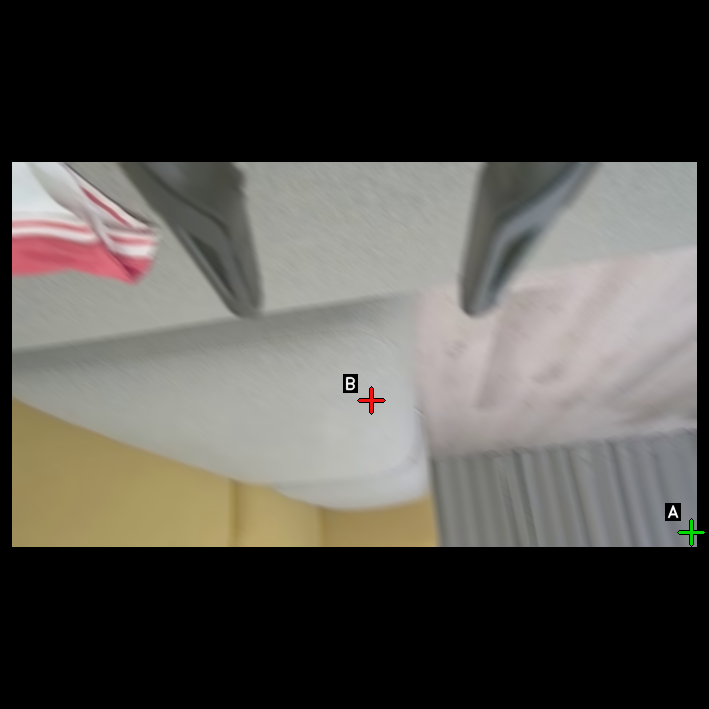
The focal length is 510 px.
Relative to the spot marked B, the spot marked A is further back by 2414 millimeters.
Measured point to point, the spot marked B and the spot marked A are 3400 millimeters apart.
